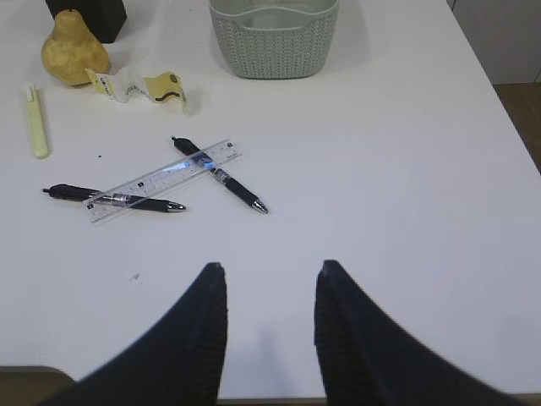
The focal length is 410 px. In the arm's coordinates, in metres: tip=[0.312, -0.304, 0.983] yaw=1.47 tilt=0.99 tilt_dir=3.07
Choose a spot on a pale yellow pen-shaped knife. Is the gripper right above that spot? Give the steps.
Pale yellow pen-shaped knife: pixel (38, 135)
Going straight down, the gripper lands at: (275, 381)
Gap right in the image ≈ -0.259 m
Gap up in the image ≈ 0.259 m
Image right, in the arm's axes = (cos(yaw), sin(yaw)) = (cos(1.47), sin(1.47)) = (0.101, 0.995)
Image up, in the arm's axes = (-sin(yaw), cos(yaw)) = (-0.995, 0.101)
Move = gap right × image right + gap up × image up = -0.259 × (0.101, 0.995) + 0.259 × (-0.995, 0.101) = (-0.284, -0.232) m
New position = tip + move = (0.312, -0.304) + (-0.284, -0.232) = (0.028, -0.536) m
Distance to move = √((-0.284)² + (-0.232)²) = 0.367 m
Lined up (within 0.02 m)? 0.367 ≥ 0.02, so no
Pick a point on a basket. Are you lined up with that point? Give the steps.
Basket: pixel (269, 38)
Going straight down, the gripper lands at: (275, 381)
Gap right in the image ≈ 0.000 m
Gap up in the image ≈ 0.345 m
Image right, in the arm's axes = (cos(yaw), sin(yaw)) = (cos(1.47), sin(1.47)) = (0.101, 0.995)
Image up, in the arm's axes = (-sin(yaw), cos(yaw)) = (-0.995, 0.101)
Move = gap right × image right + gap up × image up = 0.000 × (0.101, 0.995) + 0.345 × (-0.995, 0.101) = (-0.343, 0.035) m
New position = tip + move = (0.312, -0.304) + (-0.343, 0.035) = (-0.031, -0.269) m
Distance to move = √((-0.343)² + 0.035²) = 0.345 m
Lined up (within 0.02 m)? 0.345 ≥ 0.02, so no
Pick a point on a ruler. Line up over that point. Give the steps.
Ruler: pixel (104, 206)
Going straight down, the gripper lands at: (275, 381)
Gap right in the image ≈ -0.158 m
Gap up in the image ≈ 0.155 m
Image right, in the arm's axes = (cos(yaw), sin(yaw)) = (cos(1.47), sin(1.47)) = (0.101, 0.995)
Image up, in the arm's axes = (-sin(yaw), cos(yaw)) = (-0.995, 0.101)
Move = gap right × image right + gap up × image up = -0.158 × (0.101, 0.995) + 0.155 × (-0.995, 0.101) = (-0.170, -0.142) m
New position = tip + move = (0.312, -0.304) + (-0.170, -0.142) = (0.142, -0.446) m
Distance to move = √((-0.170)² + (-0.142)²) = 0.222 m
Already lined up (within 0.02 m)? 0.222 ≥ 0.02, so no
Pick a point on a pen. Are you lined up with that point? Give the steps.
Pen: pixel (184, 145)
Going straight down, the gripper lands at: (275, 381)
Gap right in the image ≈ -0.093 m
Gap up in the image ≈ 0.233 m
Image right, in the arm's axes = (cos(yaw), sin(yaw)) = (cos(1.47), sin(1.47)) = (0.101, 0.995)
Image up, in the arm's axes = (-sin(yaw), cos(yaw)) = (-0.995, 0.101)
Move = gap right × image right + gap up × image up = -0.093 × (0.101, 0.995) + 0.233 × (-0.995, 0.101) = (-0.241, -0.069) m
New position = tip + move = (0.312, -0.304) + (-0.241, -0.069) = (0.071, -0.373) m
Distance to move = √((-0.241)² + (-0.069)²) = 0.251 m
Lined up (within 0.02 m)? 0.251 ≥ 0.02, so no
